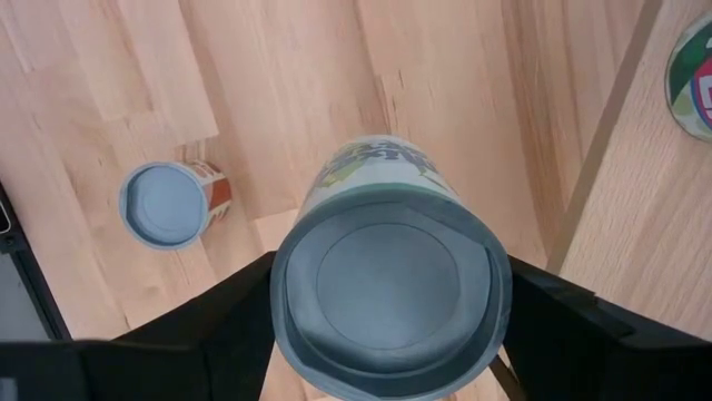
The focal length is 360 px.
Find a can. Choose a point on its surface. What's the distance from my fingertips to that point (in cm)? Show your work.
Where the fingertips would meet: pixel (389, 265), depth ~ 10.9 cm
Can: pixel (383, 295), depth ~ 10.0 cm
Forward = object depth - fingertip depth = 10.0 - 10.9 = -0.9 cm
Right of the fingertips ~ -0.3 cm
Down from the fingertips ~ 0.7 cm
Total distance = sqrt(forward**2 + right**2 + down**2) = sqrt((-0.9)**2 + (-0.3)**2 + 0.7**2) = 1.2 cm
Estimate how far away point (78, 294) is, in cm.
32.8
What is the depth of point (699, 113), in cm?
15.5
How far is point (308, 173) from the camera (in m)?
0.313
